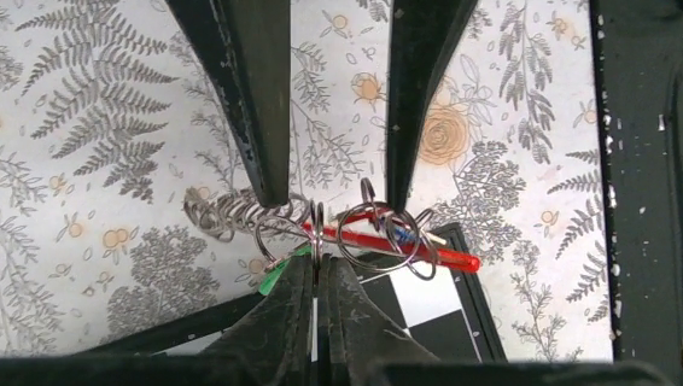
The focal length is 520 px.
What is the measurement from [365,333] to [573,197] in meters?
0.30

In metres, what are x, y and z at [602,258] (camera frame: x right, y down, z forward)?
(0.173, 0.044, 0.344)

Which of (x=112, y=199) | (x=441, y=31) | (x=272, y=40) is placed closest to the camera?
(x=441, y=31)

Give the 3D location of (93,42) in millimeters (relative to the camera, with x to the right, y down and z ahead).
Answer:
(-164, -99, 339)

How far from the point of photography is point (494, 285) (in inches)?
13.41

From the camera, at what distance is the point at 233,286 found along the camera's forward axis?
33.4 centimetres

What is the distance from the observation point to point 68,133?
0.34 metres

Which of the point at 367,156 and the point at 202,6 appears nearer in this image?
the point at 202,6

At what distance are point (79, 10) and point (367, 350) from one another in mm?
347

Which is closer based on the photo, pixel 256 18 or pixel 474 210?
pixel 256 18

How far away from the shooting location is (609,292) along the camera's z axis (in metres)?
0.35

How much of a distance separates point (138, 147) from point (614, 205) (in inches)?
12.46

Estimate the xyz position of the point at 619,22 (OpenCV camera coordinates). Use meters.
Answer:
(0.187, -0.115, 0.352)

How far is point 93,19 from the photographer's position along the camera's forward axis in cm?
33.9

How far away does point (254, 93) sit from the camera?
0.12 meters

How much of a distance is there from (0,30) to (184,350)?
0.24 metres

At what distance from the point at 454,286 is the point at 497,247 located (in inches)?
1.79

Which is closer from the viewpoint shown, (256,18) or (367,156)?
(256,18)

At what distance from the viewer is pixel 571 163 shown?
0.35 meters

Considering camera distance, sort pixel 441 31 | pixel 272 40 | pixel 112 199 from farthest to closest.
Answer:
pixel 112 199, pixel 272 40, pixel 441 31

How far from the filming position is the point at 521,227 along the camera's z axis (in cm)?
34.3

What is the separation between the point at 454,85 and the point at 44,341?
12.45 inches

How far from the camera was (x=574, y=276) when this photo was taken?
0.34m
